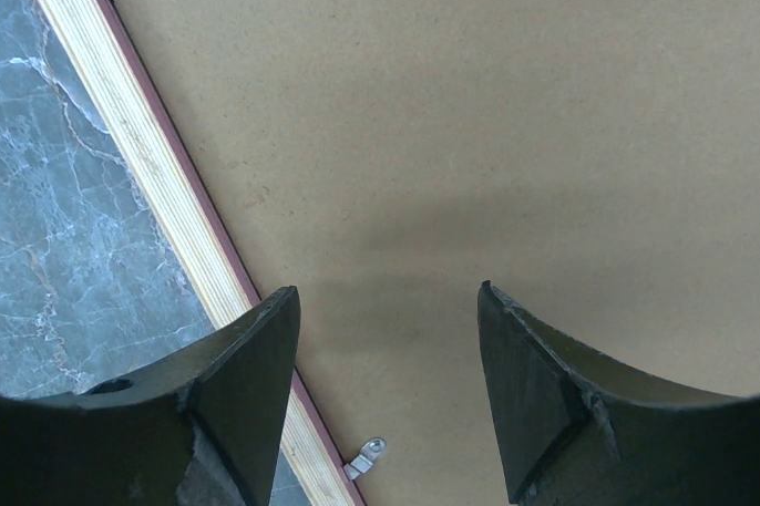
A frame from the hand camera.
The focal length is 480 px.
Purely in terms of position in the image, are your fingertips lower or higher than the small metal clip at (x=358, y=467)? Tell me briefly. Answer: The fingertips are higher in the image.
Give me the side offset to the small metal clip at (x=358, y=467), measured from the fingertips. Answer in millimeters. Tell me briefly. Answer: It comes to 13 mm left.
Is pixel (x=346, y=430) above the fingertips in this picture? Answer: No.
